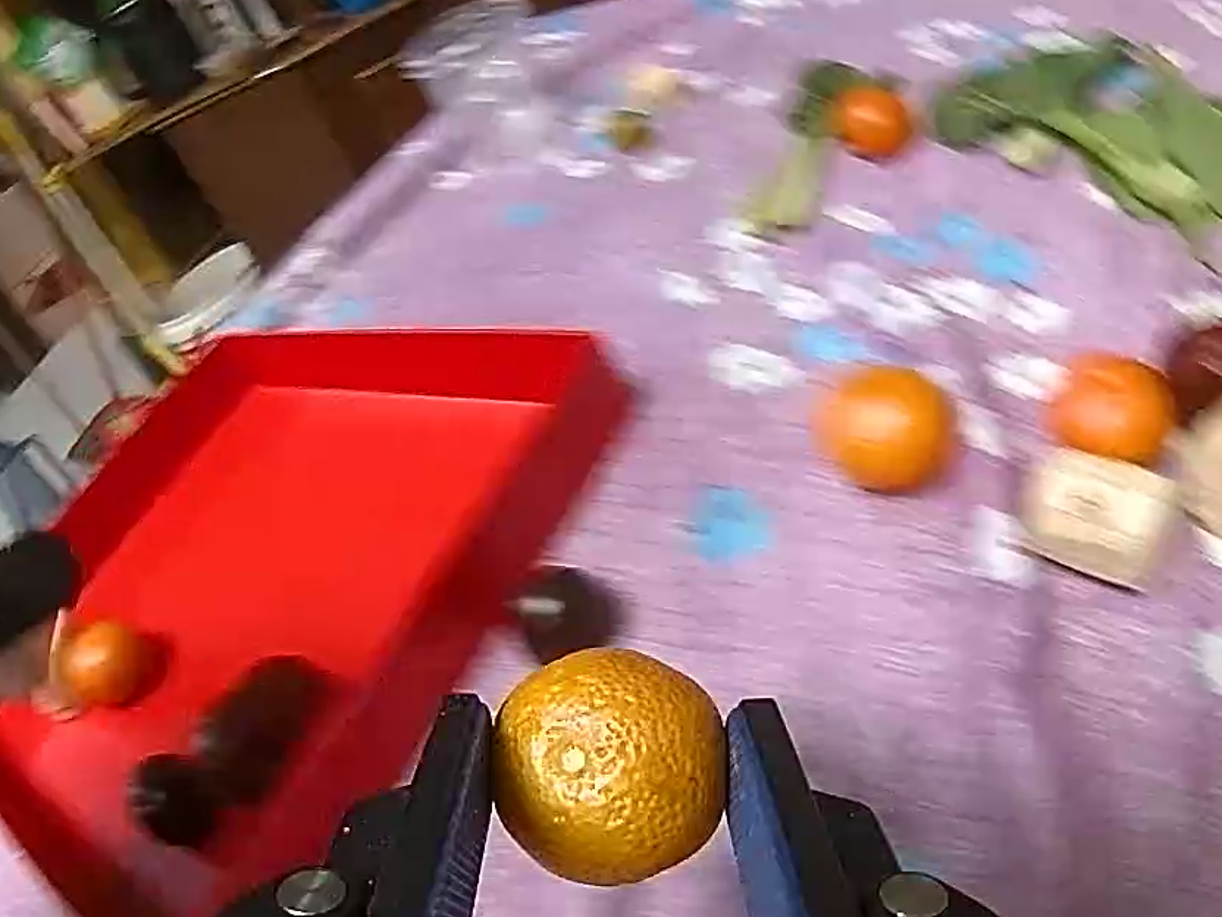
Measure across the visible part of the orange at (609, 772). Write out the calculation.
Actual span ~ 3.2 cm
Edge pixels: (609, 648), (609, 885)
Apparent span = 885 - 648 = 237 px
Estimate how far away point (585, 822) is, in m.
0.107
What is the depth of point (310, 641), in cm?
28.4
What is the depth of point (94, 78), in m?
1.557
